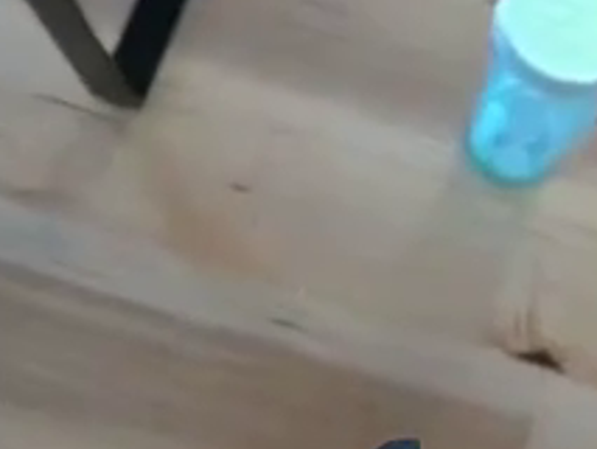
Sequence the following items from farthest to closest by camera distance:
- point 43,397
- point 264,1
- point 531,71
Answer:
point 264,1 → point 43,397 → point 531,71

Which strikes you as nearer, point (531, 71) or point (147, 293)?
point (531, 71)

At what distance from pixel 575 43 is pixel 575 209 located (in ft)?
0.216

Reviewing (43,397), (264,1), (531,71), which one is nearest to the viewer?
(531,71)

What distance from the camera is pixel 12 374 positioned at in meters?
0.209

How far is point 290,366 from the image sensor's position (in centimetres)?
20.7

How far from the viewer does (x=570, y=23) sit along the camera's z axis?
15.9cm

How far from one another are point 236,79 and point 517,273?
0.080 meters

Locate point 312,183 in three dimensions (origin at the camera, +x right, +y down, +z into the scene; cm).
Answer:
(0.4, -0.9, 21.9)

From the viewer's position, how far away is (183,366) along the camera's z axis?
20.8 centimetres

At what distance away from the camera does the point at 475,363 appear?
8.06 inches

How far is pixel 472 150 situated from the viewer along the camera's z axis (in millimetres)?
219

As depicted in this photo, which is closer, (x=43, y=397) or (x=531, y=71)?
(x=531, y=71)

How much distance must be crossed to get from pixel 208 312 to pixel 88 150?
0.046 metres

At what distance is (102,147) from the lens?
0.733ft

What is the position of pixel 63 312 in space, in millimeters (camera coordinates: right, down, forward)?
(-49, 20, 213)

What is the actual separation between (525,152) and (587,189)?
29mm

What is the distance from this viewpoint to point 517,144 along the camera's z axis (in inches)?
7.67

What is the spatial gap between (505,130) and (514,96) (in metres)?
0.021

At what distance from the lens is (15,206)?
0.220 metres

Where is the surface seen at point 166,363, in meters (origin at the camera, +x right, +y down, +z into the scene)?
(-0.028, 0.031, 0.208)

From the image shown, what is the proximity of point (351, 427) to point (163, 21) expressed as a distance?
10.5 centimetres
